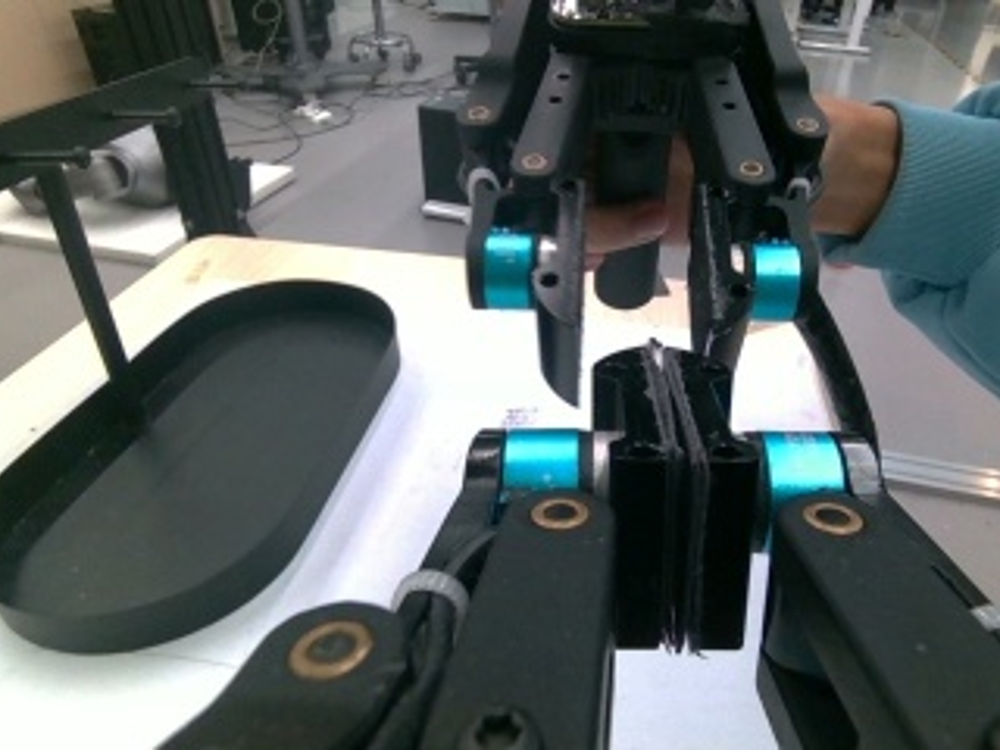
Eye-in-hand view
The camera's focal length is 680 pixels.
In a left-right mirrored copy of this photo, which side shows the shallow black oval plastic tray at pixel x=145, y=517, left or right?
Answer: right
Right or left: which direction should I push the shallow black oval plastic tray at pixel x=145, y=517 to widen its gap from the photo's centre line?
Answer: left
